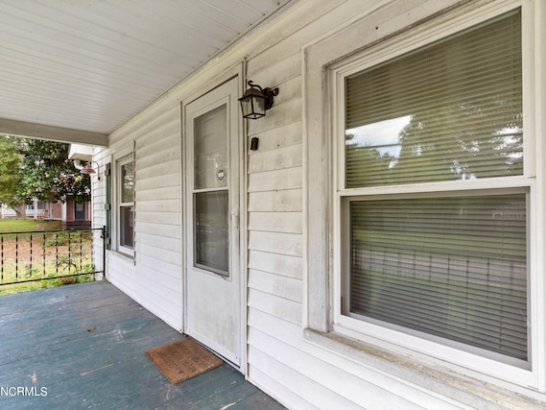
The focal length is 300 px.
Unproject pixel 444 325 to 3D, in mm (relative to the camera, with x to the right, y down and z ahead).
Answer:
(758, 530, 1326)

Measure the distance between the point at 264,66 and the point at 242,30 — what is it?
0.29 m

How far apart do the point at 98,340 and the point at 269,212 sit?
87.7 inches

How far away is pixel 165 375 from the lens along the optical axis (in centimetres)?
227

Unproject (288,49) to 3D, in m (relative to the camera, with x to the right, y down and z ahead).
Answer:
(0.10, -1.03, 1.97)

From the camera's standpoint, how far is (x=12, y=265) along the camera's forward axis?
764 cm

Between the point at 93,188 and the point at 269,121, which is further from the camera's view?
the point at 93,188

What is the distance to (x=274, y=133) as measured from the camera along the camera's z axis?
205cm

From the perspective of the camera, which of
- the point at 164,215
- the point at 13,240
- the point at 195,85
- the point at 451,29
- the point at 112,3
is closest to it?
the point at 451,29

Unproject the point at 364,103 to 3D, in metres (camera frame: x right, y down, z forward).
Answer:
(0.49, -0.55, 1.61)

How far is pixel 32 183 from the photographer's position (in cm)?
871

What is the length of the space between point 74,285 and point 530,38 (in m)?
5.95

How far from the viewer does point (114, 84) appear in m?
3.04

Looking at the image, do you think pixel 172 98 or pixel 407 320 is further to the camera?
pixel 172 98

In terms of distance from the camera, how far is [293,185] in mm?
1905

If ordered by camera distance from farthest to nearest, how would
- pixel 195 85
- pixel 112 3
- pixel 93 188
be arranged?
pixel 93 188, pixel 195 85, pixel 112 3

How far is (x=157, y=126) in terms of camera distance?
11.8 ft

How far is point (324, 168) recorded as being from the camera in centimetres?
170

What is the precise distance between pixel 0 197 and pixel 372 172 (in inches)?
493

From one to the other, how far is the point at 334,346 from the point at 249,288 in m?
0.82

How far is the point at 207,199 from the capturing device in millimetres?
2792

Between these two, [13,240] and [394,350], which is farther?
[13,240]

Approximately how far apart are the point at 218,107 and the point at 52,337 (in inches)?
110
